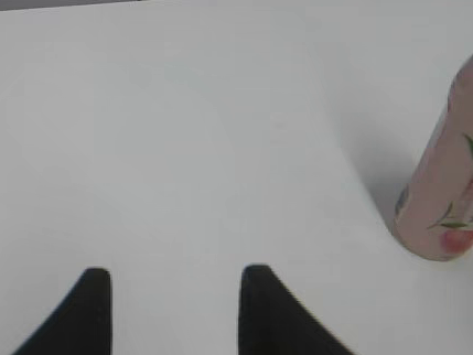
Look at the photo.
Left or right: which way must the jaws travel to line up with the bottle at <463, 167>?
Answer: Right.
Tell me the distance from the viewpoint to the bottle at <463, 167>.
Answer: About 362 mm.
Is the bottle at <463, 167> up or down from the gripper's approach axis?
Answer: Down.
